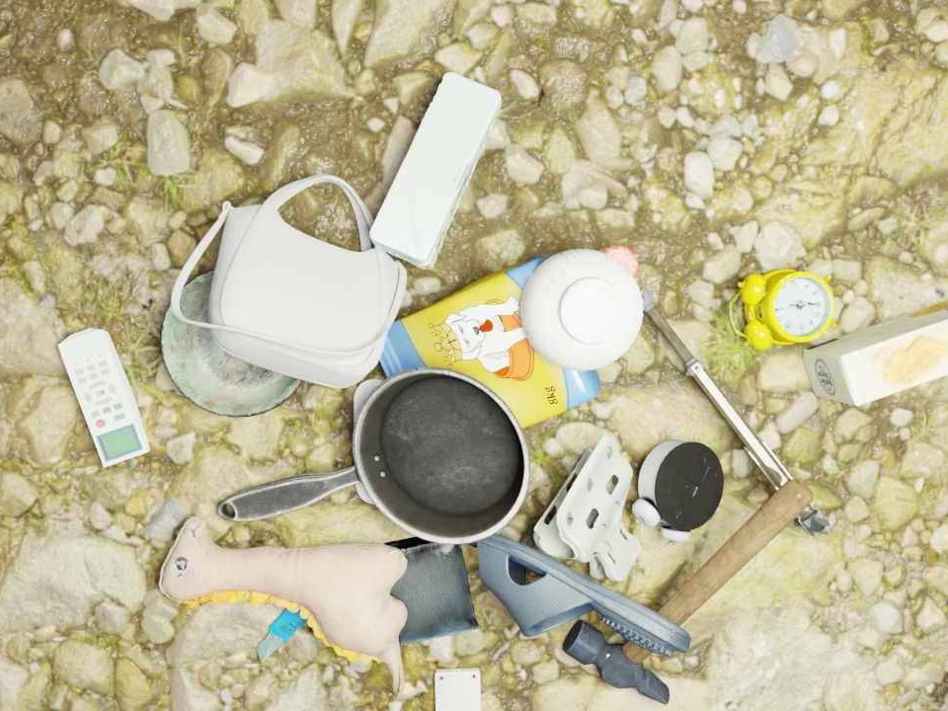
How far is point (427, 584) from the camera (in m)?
0.978
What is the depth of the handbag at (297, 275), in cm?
90.3
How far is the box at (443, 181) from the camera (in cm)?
93.0
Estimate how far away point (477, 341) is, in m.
0.895
